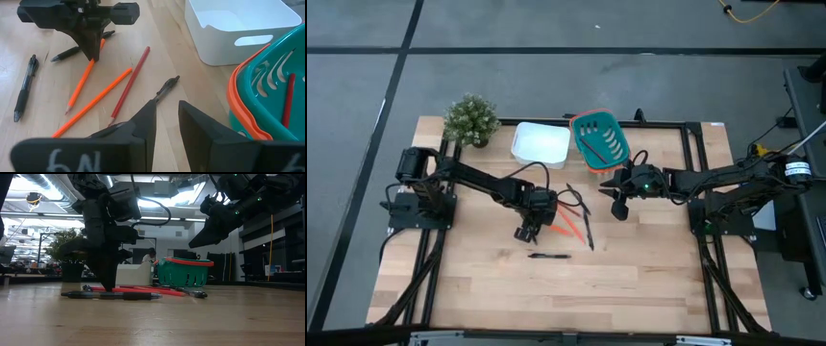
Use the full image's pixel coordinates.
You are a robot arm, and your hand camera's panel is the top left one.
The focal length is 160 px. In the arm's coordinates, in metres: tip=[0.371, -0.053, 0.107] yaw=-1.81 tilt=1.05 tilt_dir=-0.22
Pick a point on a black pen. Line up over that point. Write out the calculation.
Black pen: pixel (166, 88)
Where the gripper would land: (162, 156)
Gap right in the image ≈ 0.009 m
Gap up in the image ≈ 0.101 m
Image right, in the arm's axes = (cos(yaw), sin(yaw)) = (cos(-1.81), sin(-1.81)) = (-0.237, -0.972)
Image up, in the arm's axes = (-sin(yaw), cos(yaw)) = (0.972, -0.237)
Move = gap right * image right + gap up * image up = 0.009 * (-0.237, -0.972) + 0.101 * (0.972, -0.237) = (0.096, -0.033) m
Target = tip + move = (0.371, -0.053) + (0.096, -0.033) = (0.467, -0.086) m
Length of the move = sqrt(0.096^2 + (-0.033)^2) = 0.102 m
Lined up already (within 0.02 m)? 0.102 >= 0.02, so no
